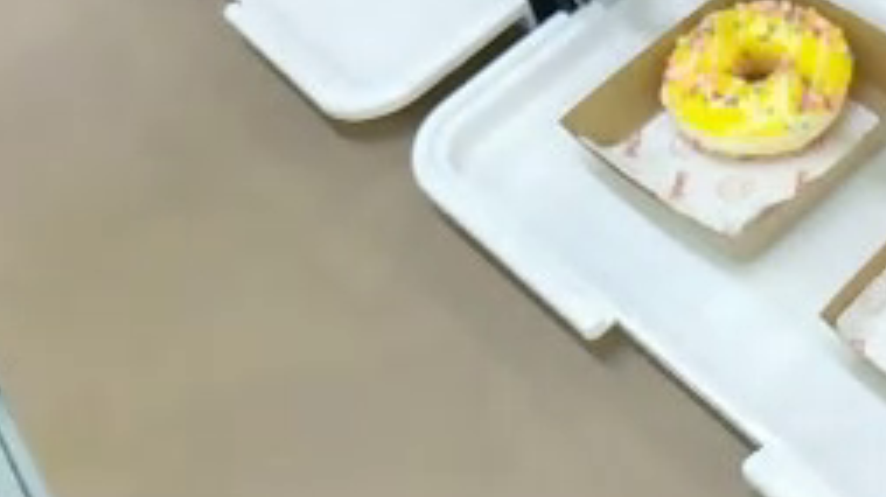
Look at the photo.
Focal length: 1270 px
[INFO] breadth of the yellow donut: 0.092 metres
